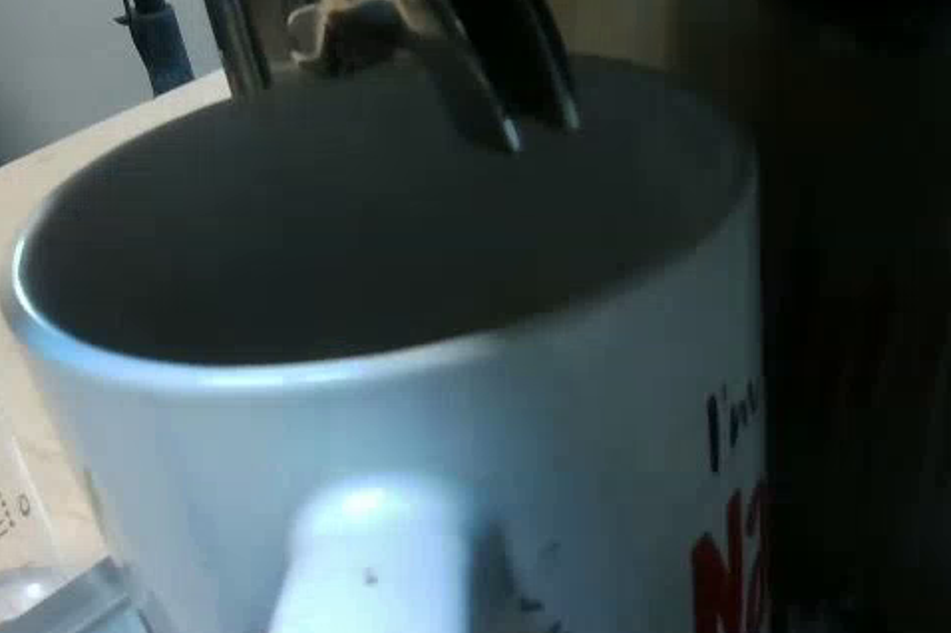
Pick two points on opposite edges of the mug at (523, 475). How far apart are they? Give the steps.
True span ≈ 7.2 cm
Opposite edges: (90, 490), (762, 468)
Span in pixels = √((762 - 90)² + (490 - 468)²) = 672 px
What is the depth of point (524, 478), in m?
0.11
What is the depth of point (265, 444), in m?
0.10
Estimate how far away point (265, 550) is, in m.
0.11
